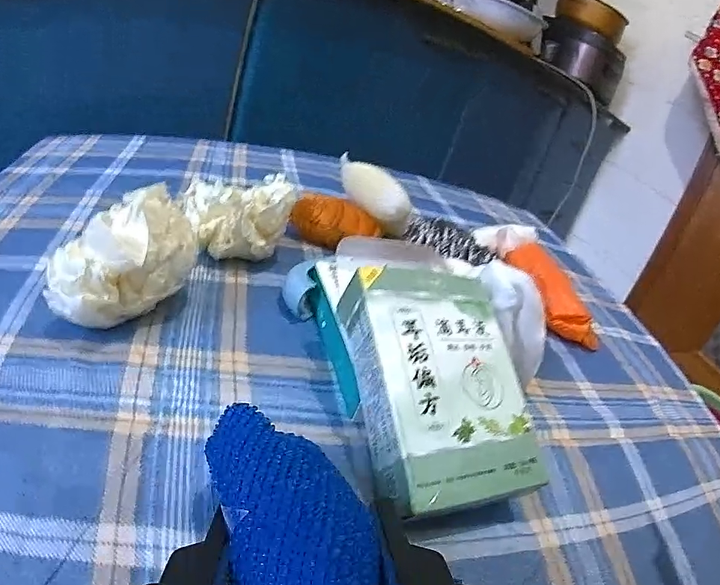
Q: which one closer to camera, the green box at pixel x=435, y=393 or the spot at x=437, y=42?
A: green box at pixel x=435, y=393
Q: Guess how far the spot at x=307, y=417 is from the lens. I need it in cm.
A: 16.8
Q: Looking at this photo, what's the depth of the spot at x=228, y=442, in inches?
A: 4.2
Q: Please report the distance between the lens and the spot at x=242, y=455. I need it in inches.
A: 4.1
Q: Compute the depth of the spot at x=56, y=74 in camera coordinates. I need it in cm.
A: 42.4
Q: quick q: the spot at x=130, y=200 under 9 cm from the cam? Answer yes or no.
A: No.
